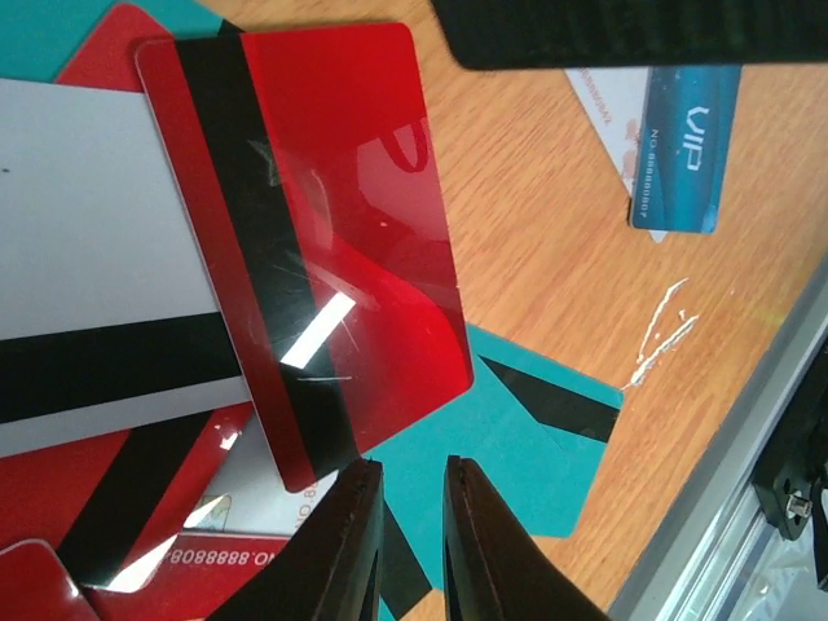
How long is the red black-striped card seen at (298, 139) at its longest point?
about 85 mm
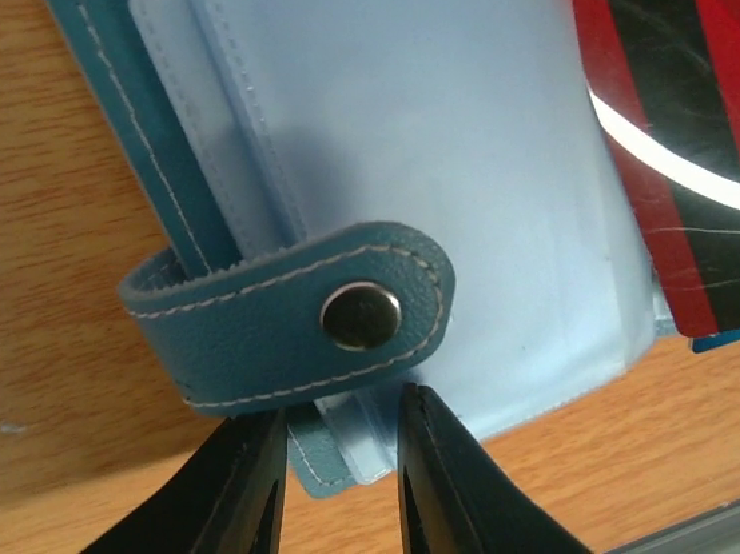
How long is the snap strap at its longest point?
about 39 mm
